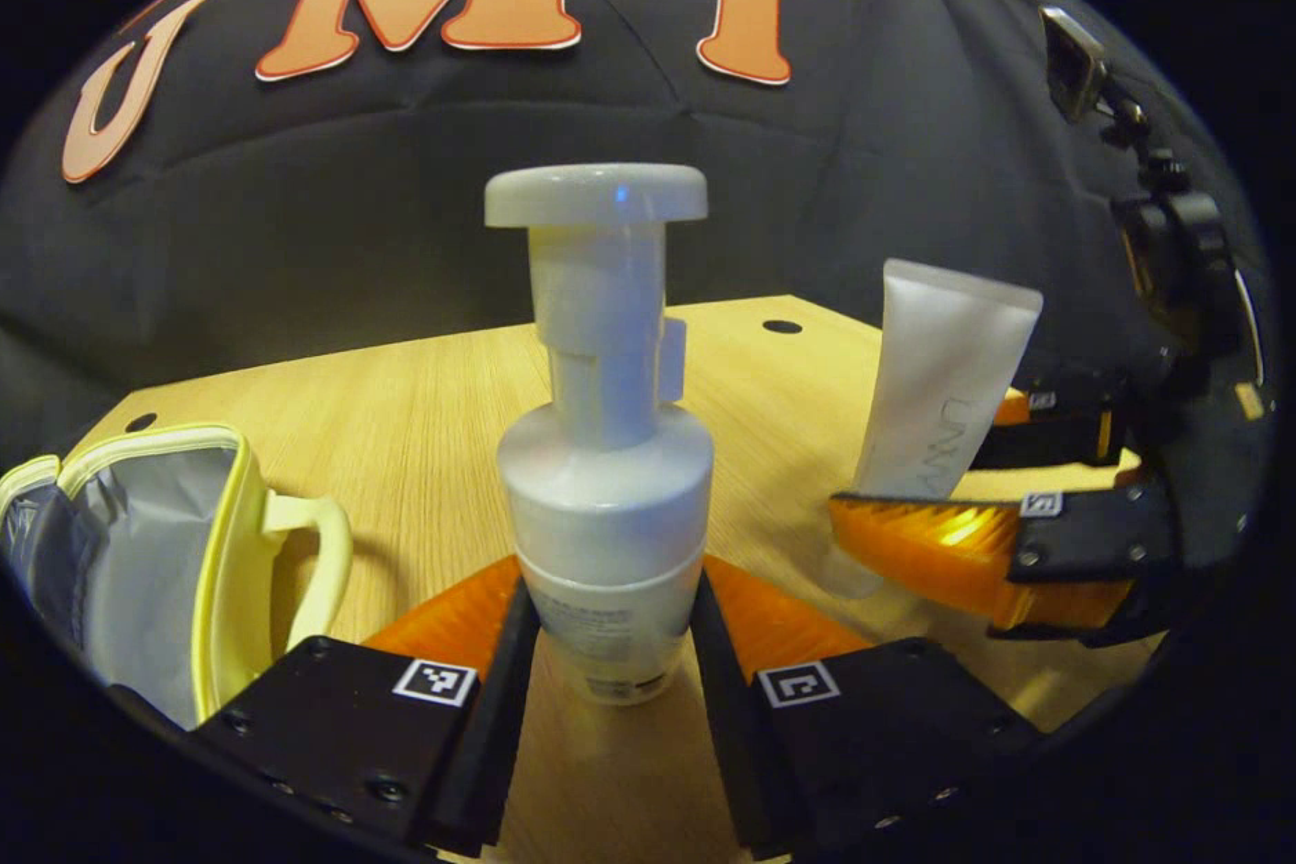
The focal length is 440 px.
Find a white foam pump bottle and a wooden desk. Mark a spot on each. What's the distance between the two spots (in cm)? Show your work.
White foam pump bottle: pixel (605, 519), depth ≈ 7.7 cm
Wooden desk: pixel (398, 423), depth ≈ 36.6 cm
Gap in the image plane ≈ 19.7 cm
Depth gap = 36.6 - 7.7 = 28.9 cm
Total distance = √(gap in the image plane² + depth gap²) = √(19.7² + 28.9²) = 35.0 cm
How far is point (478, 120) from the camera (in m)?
0.404
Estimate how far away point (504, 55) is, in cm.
36.6
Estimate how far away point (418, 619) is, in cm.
9.1
